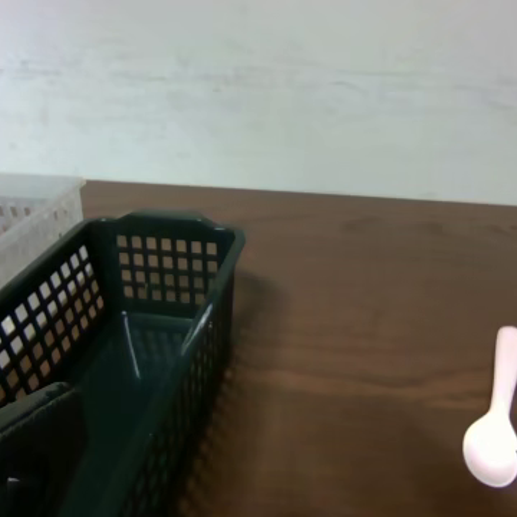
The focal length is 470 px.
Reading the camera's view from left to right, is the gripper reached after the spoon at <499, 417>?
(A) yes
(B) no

B

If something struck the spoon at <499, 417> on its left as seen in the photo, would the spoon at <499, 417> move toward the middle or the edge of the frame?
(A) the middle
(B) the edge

B

